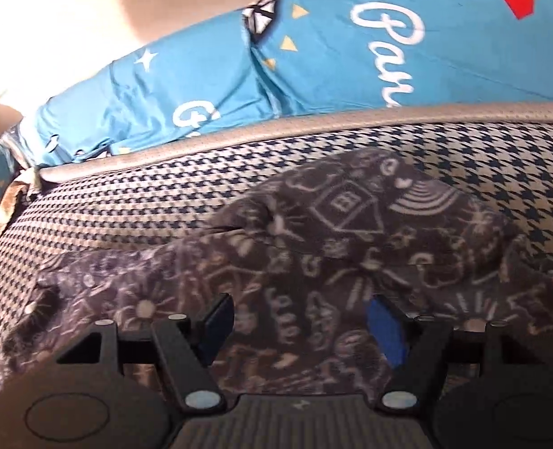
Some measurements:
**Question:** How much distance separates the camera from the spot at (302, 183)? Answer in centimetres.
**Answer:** The camera is 22.8 cm from the spot at (302, 183).

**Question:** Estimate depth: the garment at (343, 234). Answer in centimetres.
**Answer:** Approximately 19.4 cm.

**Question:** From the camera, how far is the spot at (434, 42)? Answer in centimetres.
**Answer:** The camera is 30.9 cm from the spot at (434, 42).

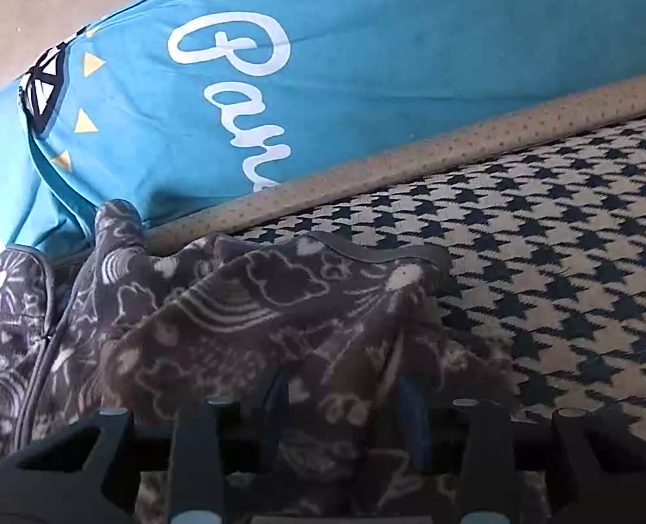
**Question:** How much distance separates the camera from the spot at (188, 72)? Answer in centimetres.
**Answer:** The camera is 31.5 cm from the spot at (188, 72).

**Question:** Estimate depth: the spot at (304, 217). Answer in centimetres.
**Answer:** Approximately 31.3 cm.

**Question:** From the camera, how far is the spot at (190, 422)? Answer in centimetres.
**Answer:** The camera is 8.5 cm from the spot at (190, 422).

